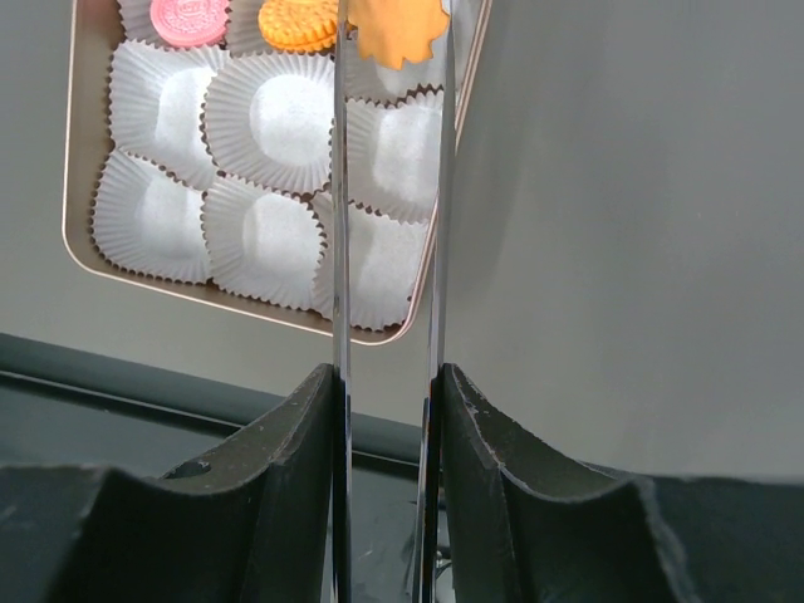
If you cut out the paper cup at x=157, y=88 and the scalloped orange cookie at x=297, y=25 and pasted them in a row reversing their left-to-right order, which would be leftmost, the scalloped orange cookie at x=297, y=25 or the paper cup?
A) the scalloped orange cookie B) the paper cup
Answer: A) the scalloped orange cookie
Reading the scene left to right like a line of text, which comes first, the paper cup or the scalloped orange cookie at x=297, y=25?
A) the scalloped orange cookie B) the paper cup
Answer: B) the paper cup
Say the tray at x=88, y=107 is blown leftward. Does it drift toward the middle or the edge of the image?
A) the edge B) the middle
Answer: A) the edge
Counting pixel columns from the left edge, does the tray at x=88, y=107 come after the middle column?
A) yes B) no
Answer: B) no
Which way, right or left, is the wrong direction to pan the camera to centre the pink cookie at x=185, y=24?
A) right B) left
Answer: A) right
